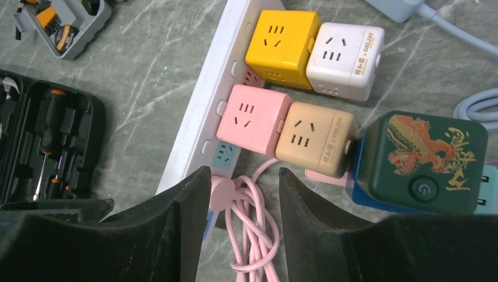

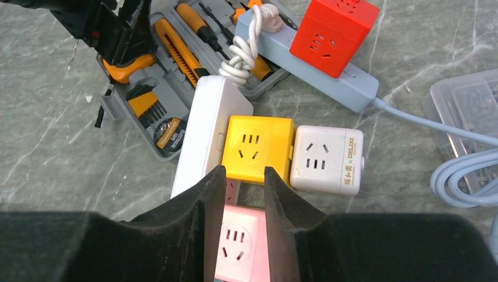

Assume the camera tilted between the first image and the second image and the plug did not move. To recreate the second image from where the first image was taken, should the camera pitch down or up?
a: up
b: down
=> a
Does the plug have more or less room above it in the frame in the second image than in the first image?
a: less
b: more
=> b
